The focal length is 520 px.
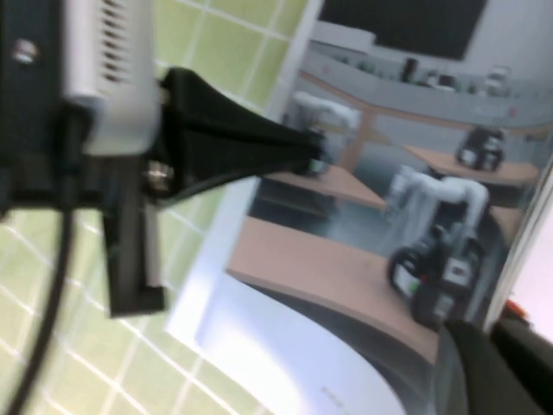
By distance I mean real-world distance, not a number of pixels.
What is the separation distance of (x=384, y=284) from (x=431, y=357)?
0.038 meters

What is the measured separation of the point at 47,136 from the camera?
16.2 centimetres

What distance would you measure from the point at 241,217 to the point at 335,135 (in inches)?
2.72

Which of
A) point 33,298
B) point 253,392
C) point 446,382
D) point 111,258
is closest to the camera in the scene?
point 446,382

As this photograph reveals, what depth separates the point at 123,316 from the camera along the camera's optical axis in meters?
0.192

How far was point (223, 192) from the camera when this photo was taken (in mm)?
308

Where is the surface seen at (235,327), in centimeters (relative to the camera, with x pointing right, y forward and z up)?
(-2.1, 28.7, -5.9)

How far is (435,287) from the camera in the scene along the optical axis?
0.775 ft

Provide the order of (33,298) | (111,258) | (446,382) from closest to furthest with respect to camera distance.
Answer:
(446,382) → (111,258) → (33,298)

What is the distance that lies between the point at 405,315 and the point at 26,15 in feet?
0.622

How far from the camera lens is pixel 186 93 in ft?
0.678

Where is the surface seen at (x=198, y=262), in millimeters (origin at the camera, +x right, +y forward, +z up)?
(-44, 302, -25)

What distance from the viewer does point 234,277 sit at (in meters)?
0.288

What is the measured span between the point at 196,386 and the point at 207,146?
165mm

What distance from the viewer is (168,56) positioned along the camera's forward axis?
334 mm

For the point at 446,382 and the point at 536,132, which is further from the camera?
the point at 536,132

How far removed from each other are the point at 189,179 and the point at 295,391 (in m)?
0.131

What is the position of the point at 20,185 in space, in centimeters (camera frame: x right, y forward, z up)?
(-8.1, 16.9, 1.1)

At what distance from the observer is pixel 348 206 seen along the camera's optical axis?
0.257 metres

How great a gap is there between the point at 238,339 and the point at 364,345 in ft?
0.234

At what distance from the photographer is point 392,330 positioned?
245 millimetres

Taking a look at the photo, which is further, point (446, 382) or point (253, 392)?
point (253, 392)

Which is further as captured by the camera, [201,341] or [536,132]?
[201,341]
